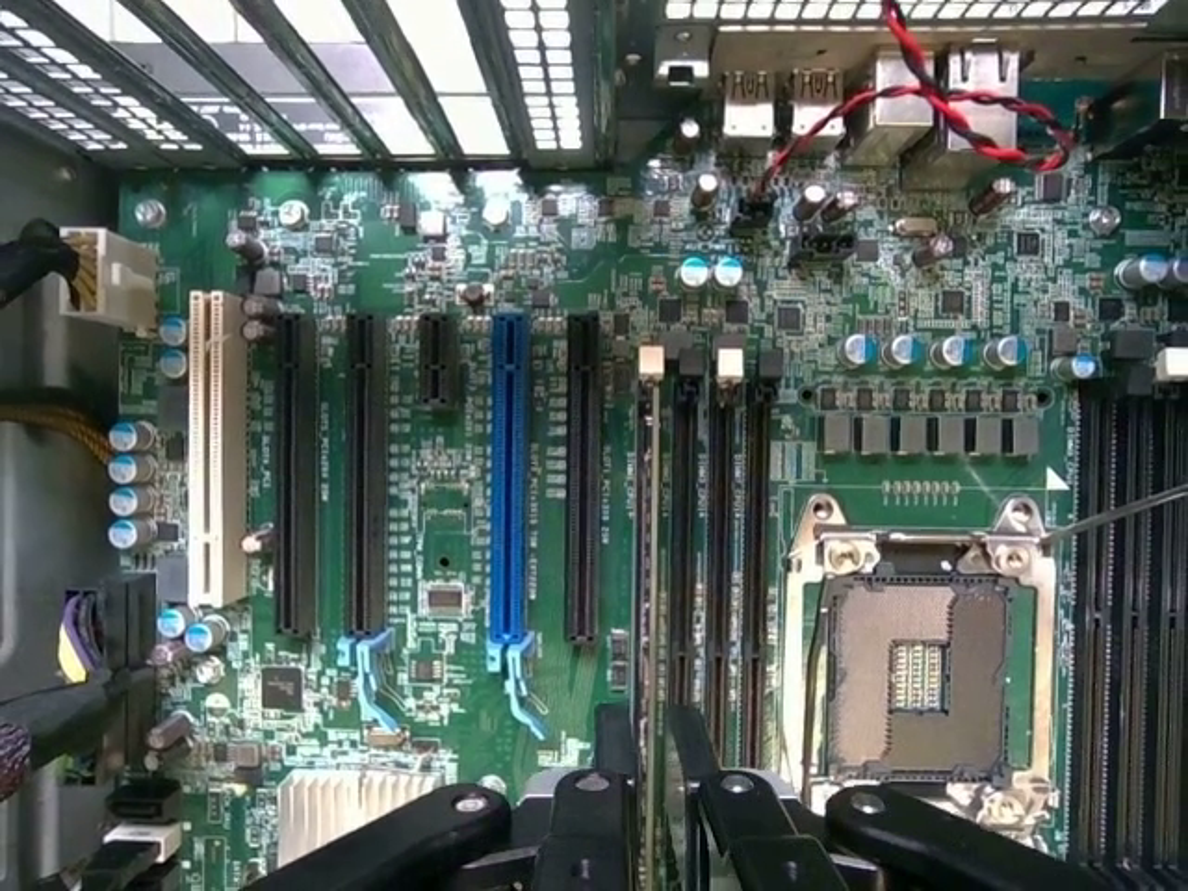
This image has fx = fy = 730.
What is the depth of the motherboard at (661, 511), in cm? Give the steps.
Real size ~ 28.4 cm
Edges: (112, 535), (1120, 491)
Size in the image = sqrt((1120 - 112)**2 + (535 - 491)**2) = 1009 px
Distance = focal length * real size / size in the image = 730 * 28.4 / 1009 = 20.5 cm
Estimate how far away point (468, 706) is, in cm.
21.1
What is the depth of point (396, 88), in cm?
16.3
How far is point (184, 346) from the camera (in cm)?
20.5
